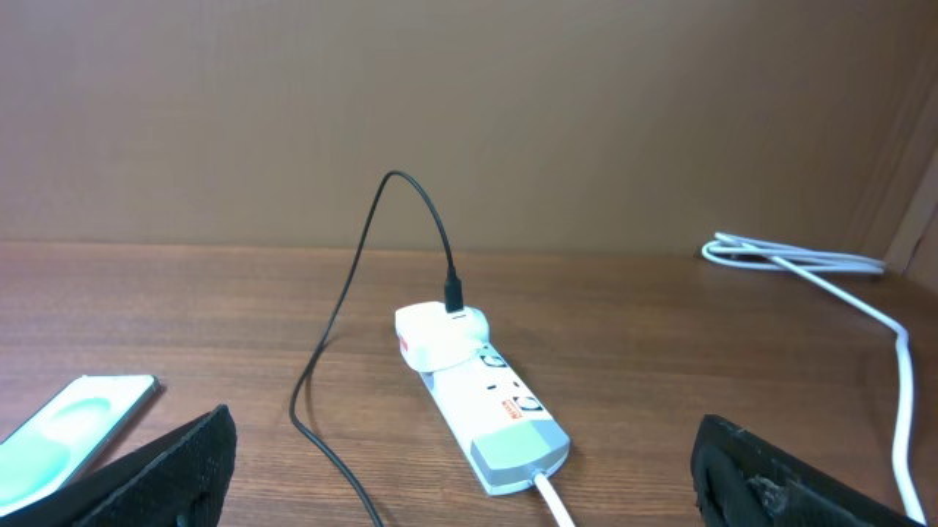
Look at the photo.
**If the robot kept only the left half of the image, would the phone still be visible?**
Yes

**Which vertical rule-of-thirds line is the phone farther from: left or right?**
Right

